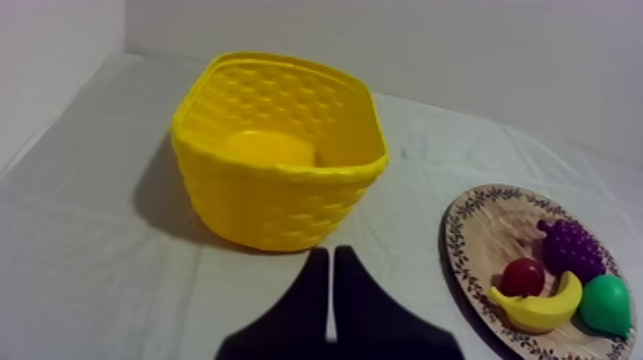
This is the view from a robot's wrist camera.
small red fruit pixel - (x=522, y=277)
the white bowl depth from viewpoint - Not in this picture.
the surface at (x=265, y=140) depth (from camera) - 493mm.
